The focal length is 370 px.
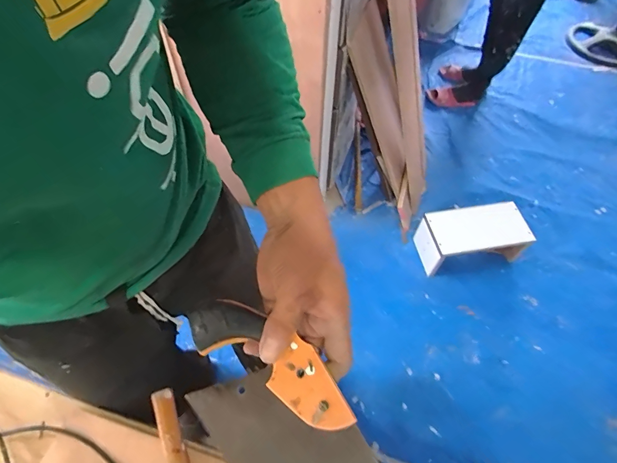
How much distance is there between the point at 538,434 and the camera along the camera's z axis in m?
1.16

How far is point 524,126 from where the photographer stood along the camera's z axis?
6.479 ft

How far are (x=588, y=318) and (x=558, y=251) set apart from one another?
0.29m

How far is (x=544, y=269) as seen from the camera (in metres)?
1.48

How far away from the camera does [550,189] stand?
1.74 metres

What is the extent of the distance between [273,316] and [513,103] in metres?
2.30

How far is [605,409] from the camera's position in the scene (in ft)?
3.95

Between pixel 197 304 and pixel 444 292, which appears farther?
pixel 444 292

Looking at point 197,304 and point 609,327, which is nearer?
point 197,304

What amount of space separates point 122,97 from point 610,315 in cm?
175.6

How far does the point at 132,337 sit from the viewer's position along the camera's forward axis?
0.53 metres

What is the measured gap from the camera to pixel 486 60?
1.82 m

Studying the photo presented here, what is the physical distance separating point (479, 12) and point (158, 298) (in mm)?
2680

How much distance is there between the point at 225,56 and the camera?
337 mm

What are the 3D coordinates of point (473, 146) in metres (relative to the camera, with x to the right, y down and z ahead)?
(0.844, -0.438, 1.905)

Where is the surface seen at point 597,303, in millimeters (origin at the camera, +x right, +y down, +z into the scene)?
(1096, 274, 1408)

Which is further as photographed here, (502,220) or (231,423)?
(502,220)

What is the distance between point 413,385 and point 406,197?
2.358ft

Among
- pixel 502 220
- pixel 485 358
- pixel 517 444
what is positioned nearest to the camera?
pixel 517 444

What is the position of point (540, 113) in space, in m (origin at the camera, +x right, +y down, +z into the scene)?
(1.285, -0.651, 2.060)

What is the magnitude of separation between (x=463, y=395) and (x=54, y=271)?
1.28m

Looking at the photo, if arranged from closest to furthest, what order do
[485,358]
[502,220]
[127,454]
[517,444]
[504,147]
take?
[127,454]
[517,444]
[485,358]
[502,220]
[504,147]

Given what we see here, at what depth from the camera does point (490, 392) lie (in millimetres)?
1229
